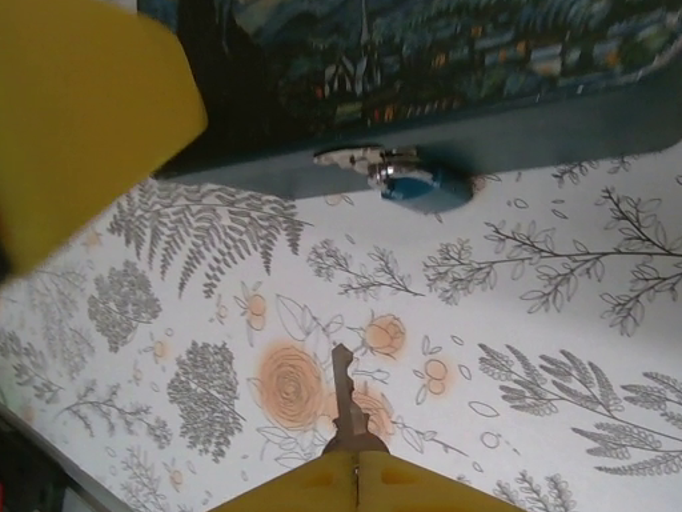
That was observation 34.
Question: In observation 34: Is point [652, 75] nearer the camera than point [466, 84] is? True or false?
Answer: True.

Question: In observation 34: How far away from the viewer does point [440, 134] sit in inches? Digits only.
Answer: 5.0

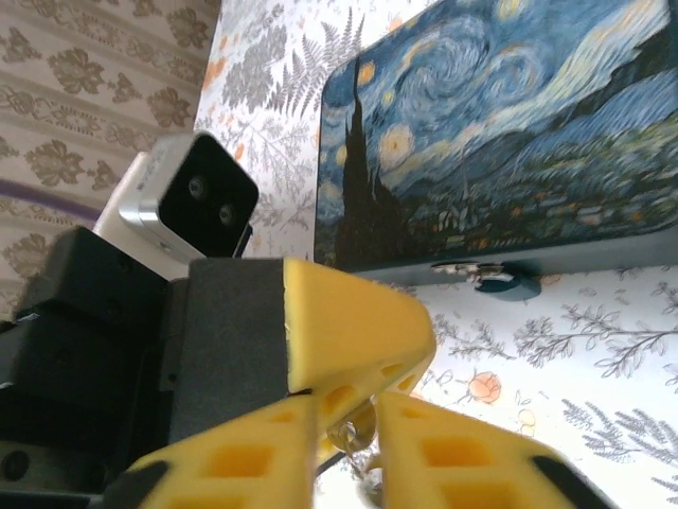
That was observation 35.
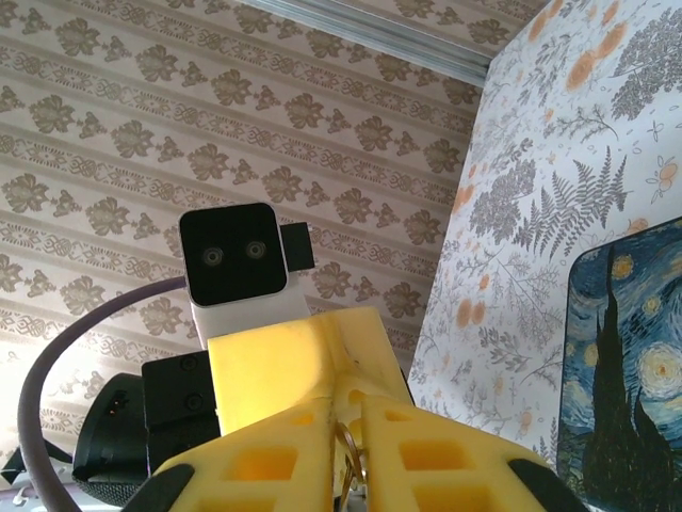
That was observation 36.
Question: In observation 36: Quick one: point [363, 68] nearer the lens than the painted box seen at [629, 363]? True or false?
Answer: False.

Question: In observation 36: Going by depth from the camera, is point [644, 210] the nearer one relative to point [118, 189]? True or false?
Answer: True.

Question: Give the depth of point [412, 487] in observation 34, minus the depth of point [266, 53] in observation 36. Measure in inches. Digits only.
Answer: -26.9

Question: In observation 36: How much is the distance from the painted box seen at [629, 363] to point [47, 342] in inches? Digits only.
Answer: 32.3

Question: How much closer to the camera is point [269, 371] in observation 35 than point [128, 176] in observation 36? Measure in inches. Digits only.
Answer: 24.8

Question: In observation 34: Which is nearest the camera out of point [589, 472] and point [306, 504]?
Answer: point [306, 504]

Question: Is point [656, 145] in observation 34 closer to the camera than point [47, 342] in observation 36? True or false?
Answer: True.

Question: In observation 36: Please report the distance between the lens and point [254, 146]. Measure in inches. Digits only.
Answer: 29.6

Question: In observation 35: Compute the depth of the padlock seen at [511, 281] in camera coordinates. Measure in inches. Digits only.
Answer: 7.8

